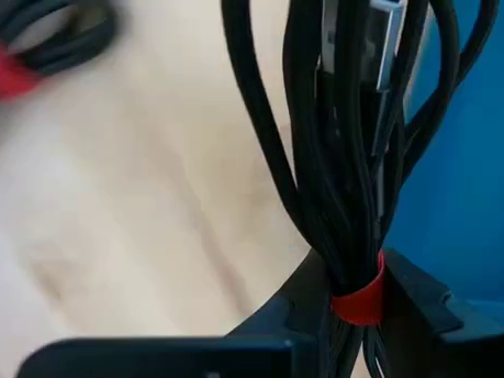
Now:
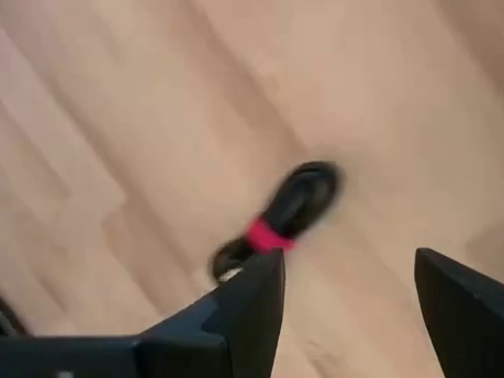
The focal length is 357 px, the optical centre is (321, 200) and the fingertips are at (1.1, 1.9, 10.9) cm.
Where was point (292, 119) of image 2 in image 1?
out of view
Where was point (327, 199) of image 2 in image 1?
[105, 39]
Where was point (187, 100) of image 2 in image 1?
out of view
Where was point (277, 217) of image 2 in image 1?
[10, 28]
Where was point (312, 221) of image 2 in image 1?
[80, 64]
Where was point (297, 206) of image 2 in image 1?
[51, 26]
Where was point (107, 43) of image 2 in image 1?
out of view
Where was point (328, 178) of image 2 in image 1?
[107, 7]
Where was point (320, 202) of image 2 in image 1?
[94, 39]
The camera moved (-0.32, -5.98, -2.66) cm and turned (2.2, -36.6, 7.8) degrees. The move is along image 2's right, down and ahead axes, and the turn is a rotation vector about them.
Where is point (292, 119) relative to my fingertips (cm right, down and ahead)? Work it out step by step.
In image 1: out of view, so can't triangulate
Estimated depth ≈ 23.3 cm
Right of the camera = (x - centre x) · depth / focal length = (292 - 321) · 23.3 / 357 = -1.9 cm
Down from the camera = (y - centre y) · depth / focal length = (119 - 200) · 23.3 / 357 = -5.3 cm
Offset = (right, down, depth) - fingertips = (-1.9, -5.3, 23.3) - (1.1, 1.9, 10.9) = (-3.0, -7.2, 12.4) cm
Would the fingertips close on that exact spot? no
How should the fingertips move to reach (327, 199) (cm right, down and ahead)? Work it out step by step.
In image 1: (105, 39)
Lens distortion: small
Corrected for the turn = (105, 39) rotated by (-2.2, 36.6, -7.8) degrees = (340, 90)
Parallax in y = 90 - 199 = -109 px
Pixels from centre = 90 - 200 = -110 px
Depth = (focal length · move down - pixels from centre · move ahead) / parallax = (357 · (-5.98) - (-110) · (-2.66)) / (-109) = (-2134.86 - 292.6) / (-109) = -2427.46 / (-109) = 22.3 cm
Right of the camera = (x - centre x) · depth / focal length = (327 - 321) · 22.3 / 357 = 0.4 cm
Down from the camera = (y - centre y) · depth / focal length = (199 - 200) · 22.3 / 357 = -0.1 cm
Offset = (right, down, depth) - fingertips = (0.4, -0.1, 22.3) - (1.1, 1.9, 10.9) = (-0.7, -2.0, 11.4) cm
Would the fingertips close on that exact spot? no
